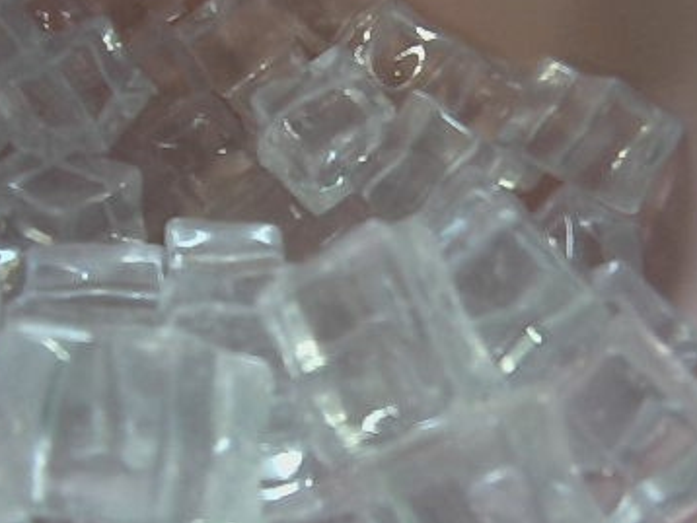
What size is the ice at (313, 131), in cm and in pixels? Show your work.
Real size ≈ 3.3 cm
Edge pixels: (274, 173), (369, 73)
Size in the image = sqrt((369 - 274)^2 + (173 - 73)^2) = 138 px
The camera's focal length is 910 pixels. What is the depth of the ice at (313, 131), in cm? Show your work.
Distance from the camera = focal length * real size / size in the image = 910 * 3.3 / 138 = 21.8 cm
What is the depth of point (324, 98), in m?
0.21
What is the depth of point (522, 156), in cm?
19.7
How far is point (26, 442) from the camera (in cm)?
11.5
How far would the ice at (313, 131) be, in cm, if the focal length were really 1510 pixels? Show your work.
Distance from the camera = focal length * real size / size in the image = 1510 * 3.3 / 138 = 36.1 cm
